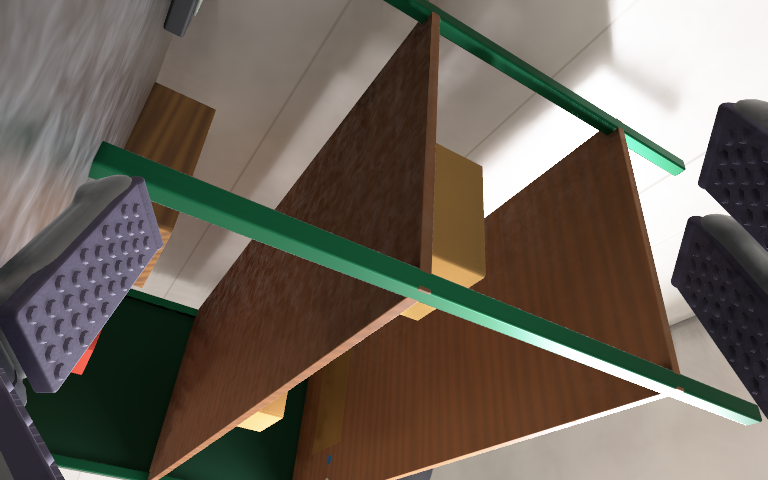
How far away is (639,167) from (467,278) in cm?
95.8

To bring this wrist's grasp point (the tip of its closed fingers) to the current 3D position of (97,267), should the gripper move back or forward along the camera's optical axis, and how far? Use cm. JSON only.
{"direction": "back", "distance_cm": 2.0}

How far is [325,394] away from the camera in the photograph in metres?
2.64

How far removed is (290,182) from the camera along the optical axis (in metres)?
2.12

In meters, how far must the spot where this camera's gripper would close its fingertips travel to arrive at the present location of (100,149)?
0.71

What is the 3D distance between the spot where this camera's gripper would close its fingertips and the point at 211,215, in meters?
0.70

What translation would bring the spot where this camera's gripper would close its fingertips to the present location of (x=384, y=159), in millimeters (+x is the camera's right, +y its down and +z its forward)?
(-6, -167, 1124)

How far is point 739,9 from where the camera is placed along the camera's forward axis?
1.44 meters

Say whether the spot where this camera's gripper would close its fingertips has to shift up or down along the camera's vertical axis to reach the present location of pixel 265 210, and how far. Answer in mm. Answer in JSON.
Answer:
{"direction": "up", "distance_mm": 34}

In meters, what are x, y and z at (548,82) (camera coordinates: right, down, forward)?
(0.422, -0.404, 1.479)

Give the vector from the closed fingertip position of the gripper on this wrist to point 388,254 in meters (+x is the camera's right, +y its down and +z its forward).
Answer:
(0.001, 0.034, 0.924)

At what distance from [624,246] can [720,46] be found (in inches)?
24.57

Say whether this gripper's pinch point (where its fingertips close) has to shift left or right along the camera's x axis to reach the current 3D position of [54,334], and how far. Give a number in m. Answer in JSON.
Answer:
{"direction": "left", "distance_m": 0.063}

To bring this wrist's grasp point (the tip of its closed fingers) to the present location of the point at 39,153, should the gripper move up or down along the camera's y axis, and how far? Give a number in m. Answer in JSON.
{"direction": "up", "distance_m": 0.049}

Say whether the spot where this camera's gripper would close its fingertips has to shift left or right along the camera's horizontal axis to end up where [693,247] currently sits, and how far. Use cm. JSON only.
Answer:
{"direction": "right", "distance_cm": 6.0}

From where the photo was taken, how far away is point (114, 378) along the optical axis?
2428 mm

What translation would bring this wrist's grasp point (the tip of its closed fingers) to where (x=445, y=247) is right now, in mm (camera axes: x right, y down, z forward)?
(128, 24, 1137)

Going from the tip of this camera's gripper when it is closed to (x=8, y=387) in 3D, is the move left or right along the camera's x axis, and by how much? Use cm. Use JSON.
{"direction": "left", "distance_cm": 5.9}

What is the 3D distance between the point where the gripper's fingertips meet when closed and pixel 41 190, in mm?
414

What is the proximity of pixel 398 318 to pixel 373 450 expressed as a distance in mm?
502
